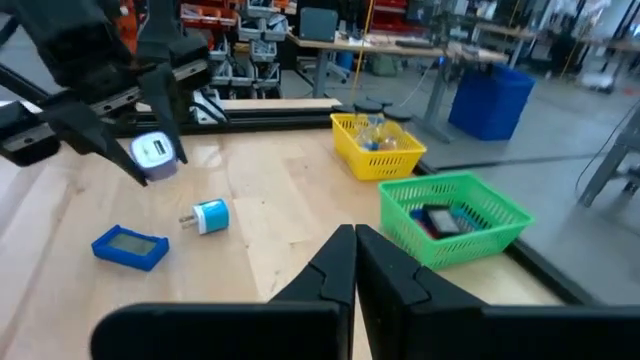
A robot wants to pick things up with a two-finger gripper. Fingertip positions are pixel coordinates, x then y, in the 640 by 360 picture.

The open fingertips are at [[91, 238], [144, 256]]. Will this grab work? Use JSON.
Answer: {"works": false, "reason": "finger_hits_object"}

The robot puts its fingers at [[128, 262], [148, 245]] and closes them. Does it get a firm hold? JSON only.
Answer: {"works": false, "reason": "too_narrow"}

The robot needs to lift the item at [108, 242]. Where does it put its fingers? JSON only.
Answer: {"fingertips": [[89, 247], [165, 265]]}

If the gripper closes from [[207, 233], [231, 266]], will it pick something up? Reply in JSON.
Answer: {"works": false, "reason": "finger_hits_object"}

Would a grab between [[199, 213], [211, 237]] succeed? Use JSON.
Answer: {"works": true}

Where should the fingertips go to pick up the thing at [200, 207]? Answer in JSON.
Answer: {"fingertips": [[185, 234], [237, 215]]}

